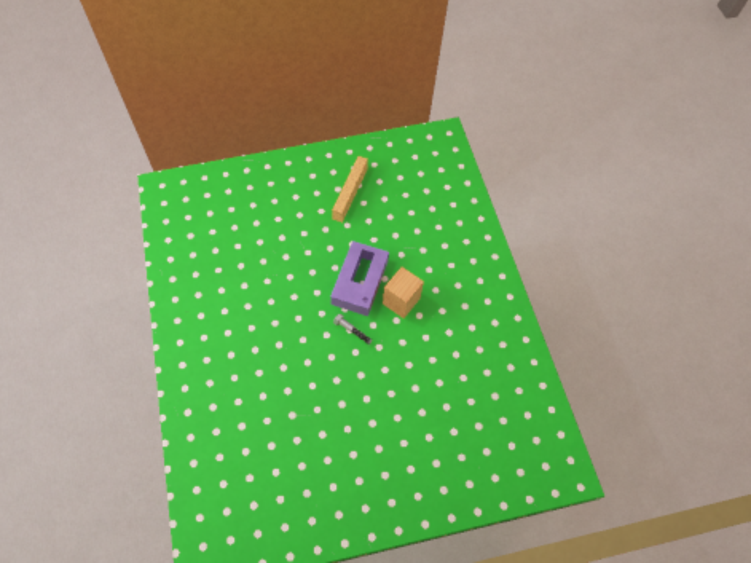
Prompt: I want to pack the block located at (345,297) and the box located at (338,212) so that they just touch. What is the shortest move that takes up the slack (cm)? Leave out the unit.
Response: 6

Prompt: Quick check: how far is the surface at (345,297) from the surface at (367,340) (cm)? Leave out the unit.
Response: 8

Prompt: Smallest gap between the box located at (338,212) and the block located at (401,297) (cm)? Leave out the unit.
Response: 17

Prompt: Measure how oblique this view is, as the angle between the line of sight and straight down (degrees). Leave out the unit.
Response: 26

